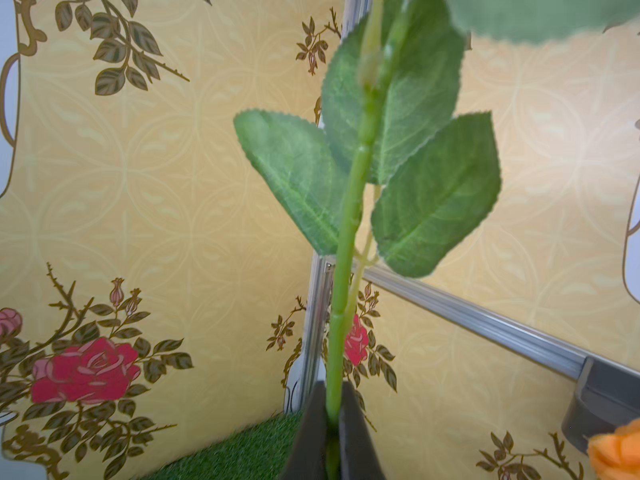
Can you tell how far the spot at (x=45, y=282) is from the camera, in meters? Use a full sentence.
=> The z-distance from the camera to the spot at (x=45, y=282) is 0.368 m.
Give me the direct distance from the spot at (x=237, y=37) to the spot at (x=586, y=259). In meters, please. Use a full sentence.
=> The spot at (x=237, y=37) and the spot at (x=586, y=259) sit about 0.597 m from each other.
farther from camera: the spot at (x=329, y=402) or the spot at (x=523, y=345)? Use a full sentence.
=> Out of the spot at (x=329, y=402) and the spot at (x=523, y=345), the one further from the camera is the spot at (x=523, y=345).
